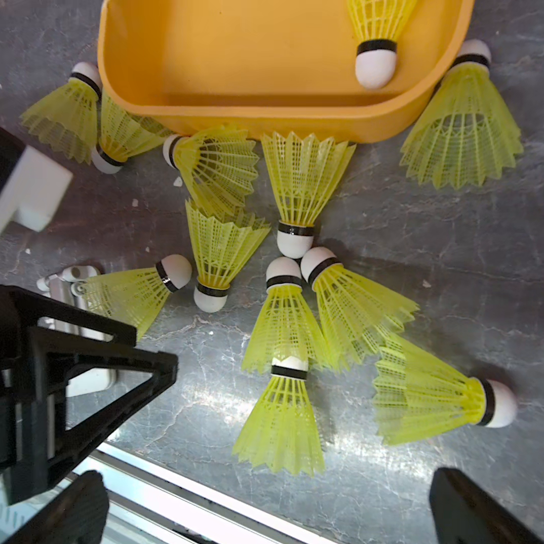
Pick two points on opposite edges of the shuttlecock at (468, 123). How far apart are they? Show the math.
True size: about 5.7 cm
Opposite edges: (430, 100), (519, 153)
Apparent size = sqrt((519 - 430)^2 + (153 - 100)^2) = 104 px
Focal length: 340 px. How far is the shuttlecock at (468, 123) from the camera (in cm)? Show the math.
Distance = focal length * true size / apparent size = 340 * 5.7 / 104 = 18.6 cm
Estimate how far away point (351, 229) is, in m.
0.256
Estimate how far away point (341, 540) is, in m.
0.254
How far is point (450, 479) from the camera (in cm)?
8.7
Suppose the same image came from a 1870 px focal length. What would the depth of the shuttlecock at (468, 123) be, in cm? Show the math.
Distance = focal length * true size / apparent size = 1870 * 5.7 / 104 = 102.5 cm
